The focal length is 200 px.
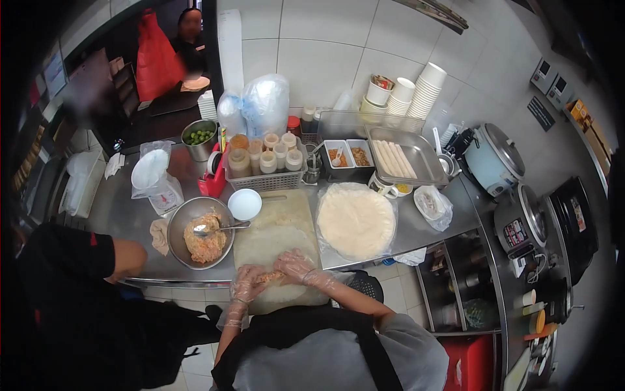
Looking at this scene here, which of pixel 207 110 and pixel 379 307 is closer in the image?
pixel 379 307

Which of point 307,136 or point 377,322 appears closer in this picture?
point 377,322

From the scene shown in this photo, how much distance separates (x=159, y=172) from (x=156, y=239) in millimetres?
228

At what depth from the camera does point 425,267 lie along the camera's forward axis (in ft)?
4.519

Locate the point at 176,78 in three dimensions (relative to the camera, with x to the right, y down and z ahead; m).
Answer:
(-0.803, -0.683, 0.759)

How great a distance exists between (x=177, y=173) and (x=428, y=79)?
1079 millimetres

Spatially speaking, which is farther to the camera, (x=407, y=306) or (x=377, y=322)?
(x=407, y=306)

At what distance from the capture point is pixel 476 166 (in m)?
0.915

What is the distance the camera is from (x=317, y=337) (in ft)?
0.764

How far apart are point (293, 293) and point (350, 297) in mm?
195

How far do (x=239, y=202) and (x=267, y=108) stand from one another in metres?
0.306

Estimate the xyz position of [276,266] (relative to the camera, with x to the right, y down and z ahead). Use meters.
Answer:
(-0.115, 0.180, 0.509)

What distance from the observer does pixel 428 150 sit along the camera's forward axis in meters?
0.796

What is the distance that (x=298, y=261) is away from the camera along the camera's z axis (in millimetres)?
495

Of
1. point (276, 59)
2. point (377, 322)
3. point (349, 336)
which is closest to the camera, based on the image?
point (349, 336)

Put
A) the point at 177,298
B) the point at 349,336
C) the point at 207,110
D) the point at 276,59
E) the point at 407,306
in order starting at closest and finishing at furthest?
the point at 349,336
the point at 276,59
the point at 207,110
the point at 177,298
the point at 407,306

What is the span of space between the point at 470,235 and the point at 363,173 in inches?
39.29

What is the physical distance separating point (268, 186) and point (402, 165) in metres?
0.495

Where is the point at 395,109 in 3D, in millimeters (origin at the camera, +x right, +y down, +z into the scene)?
(309, -364, 709)

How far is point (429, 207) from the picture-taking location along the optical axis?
71.0 cm

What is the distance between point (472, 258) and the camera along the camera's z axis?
104.9 cm

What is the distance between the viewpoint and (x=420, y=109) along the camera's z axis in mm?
728

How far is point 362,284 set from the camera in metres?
0.990
